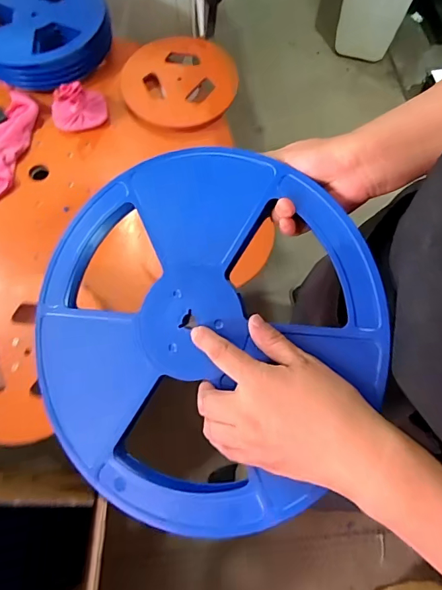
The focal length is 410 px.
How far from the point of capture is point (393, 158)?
13.06 inches

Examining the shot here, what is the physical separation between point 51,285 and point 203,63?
720 millimetres

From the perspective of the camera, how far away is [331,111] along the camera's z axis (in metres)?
1.481

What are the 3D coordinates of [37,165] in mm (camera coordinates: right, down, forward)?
(-395, -282, 834)

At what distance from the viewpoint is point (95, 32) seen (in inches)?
31.16

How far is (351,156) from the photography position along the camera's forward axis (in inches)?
13.20

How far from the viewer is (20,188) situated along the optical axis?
2.719 ft

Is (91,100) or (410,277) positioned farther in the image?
(91,100)

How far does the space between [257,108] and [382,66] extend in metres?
0.526

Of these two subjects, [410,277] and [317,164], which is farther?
[317,164]

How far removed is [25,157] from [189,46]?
0.456 m

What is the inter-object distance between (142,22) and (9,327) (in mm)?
1007

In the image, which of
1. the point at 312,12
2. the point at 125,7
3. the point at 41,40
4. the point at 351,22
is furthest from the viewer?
the point at 312,12

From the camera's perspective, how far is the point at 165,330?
385mm

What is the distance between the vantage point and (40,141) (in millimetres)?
830

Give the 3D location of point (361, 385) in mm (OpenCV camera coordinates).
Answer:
(107, 65, 334)

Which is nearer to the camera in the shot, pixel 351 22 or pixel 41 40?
pixel 41 40

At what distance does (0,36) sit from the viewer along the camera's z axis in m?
0.810

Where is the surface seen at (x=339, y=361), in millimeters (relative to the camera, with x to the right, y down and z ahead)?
(93, 48, 341)

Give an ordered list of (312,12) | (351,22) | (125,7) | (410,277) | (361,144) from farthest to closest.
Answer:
(312,12) > (351,22) > (125,7) > (361,144) > (410,277)

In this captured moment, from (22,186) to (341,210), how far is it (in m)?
0.730

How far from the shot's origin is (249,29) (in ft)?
5.207

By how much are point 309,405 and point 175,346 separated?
0.442 feet
